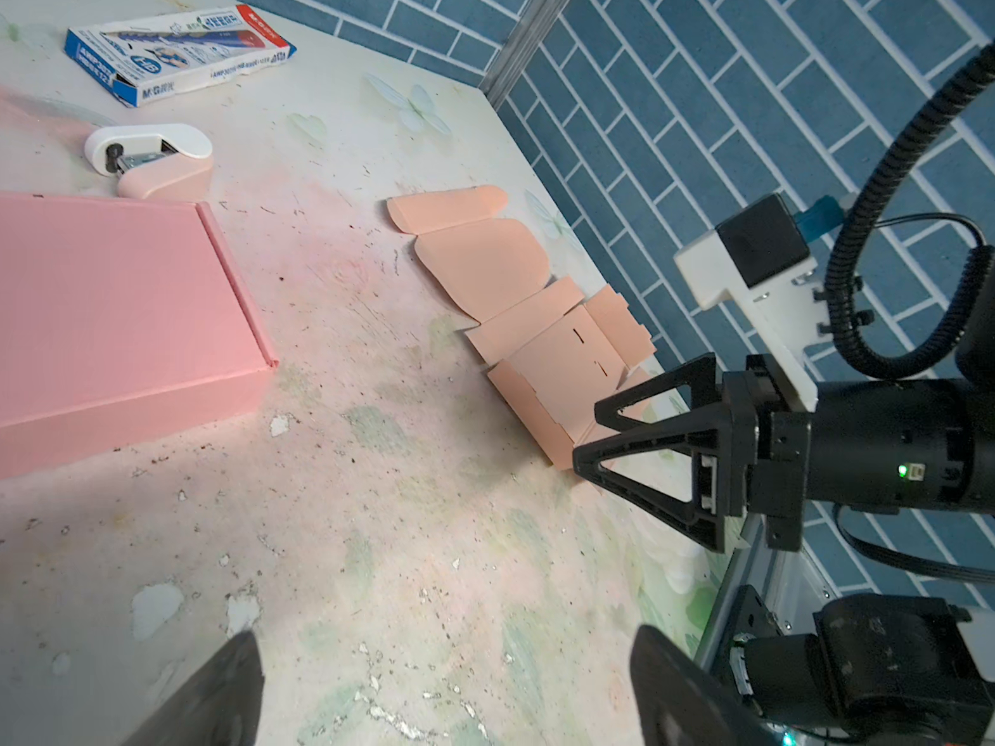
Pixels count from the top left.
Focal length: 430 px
To move the blue pencil carton at pixel (x=180, y=54) away from the middle of the image, do I slide it left or right?
(a) right
(b) left
-> (b)
Should an alarm that triggers when the flat peach blank is left of the gripper in the camera view stay silent?
(a) no
(b) yes
-> (b)
From the camera's view, to sweep the flat peach blank away from the gripper, do you sweep to the right?
(a) no
(b) yes
-> (b)
If you read the photo like a line of Hebrew text, does the folded pink box at pixel (x=35, y=302) come before or after the middle?
(a) before
(b) after
-> (b)
